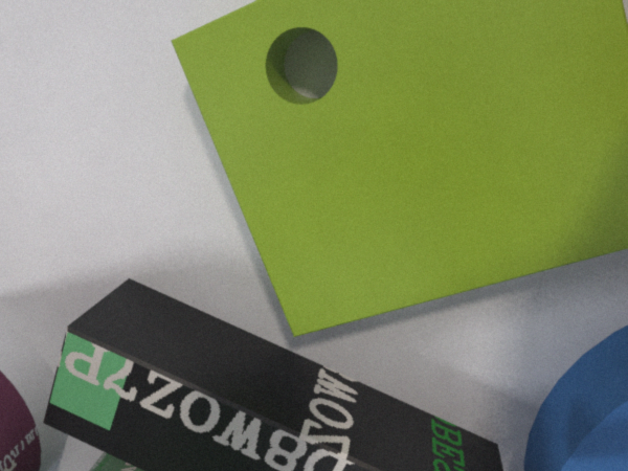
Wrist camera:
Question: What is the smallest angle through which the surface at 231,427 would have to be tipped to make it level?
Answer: 0°.

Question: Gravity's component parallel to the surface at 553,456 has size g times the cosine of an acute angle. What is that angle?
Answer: 0°.

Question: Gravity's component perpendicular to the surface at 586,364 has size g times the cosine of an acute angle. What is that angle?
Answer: 90°.

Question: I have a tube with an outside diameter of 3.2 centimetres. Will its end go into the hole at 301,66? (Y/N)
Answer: N.

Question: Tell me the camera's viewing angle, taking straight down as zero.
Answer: 20°.

